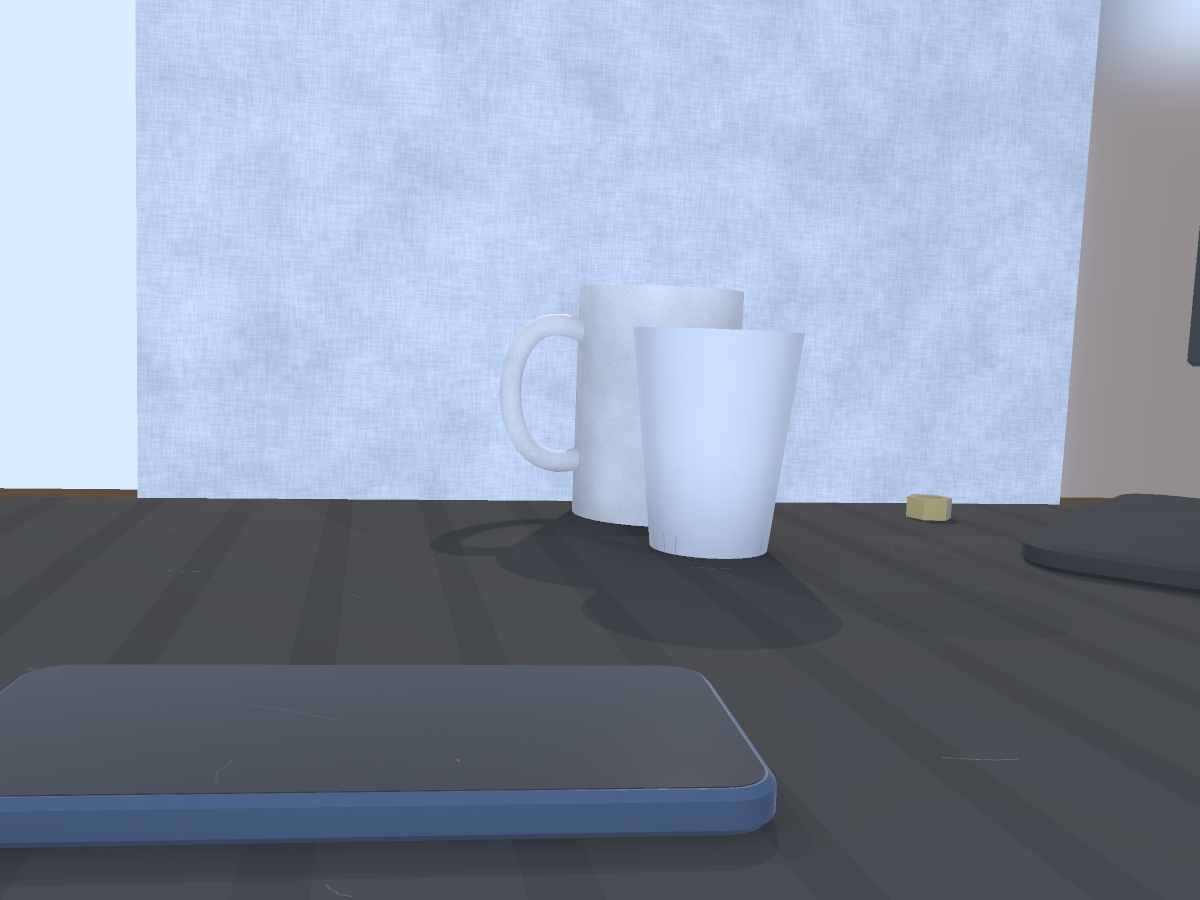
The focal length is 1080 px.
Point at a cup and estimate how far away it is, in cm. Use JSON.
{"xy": [714, 435], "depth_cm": 40.0}
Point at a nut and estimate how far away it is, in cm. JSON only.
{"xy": [929, 507], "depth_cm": 52.3}
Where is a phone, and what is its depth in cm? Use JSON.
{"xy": [370, 755], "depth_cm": 18.6}
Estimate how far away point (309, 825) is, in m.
0.17
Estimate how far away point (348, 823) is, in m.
0.17
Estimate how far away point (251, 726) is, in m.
0.20
